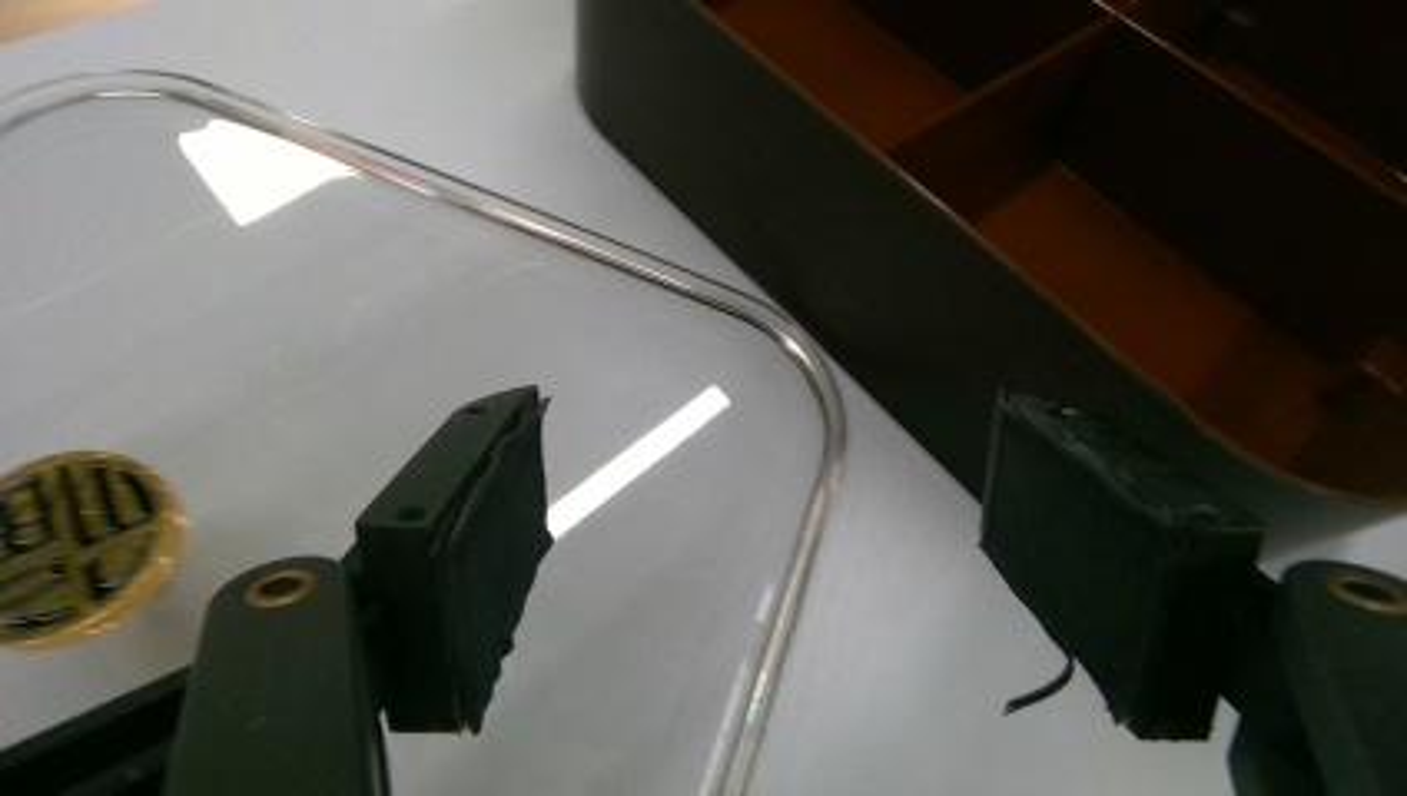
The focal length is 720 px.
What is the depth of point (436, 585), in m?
0.066
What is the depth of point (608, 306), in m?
0.198
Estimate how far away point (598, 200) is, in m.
0.217
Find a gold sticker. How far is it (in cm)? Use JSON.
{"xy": [74, 542], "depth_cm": 11.9}
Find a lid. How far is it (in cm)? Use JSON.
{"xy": [336, 333], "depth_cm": 18.3}
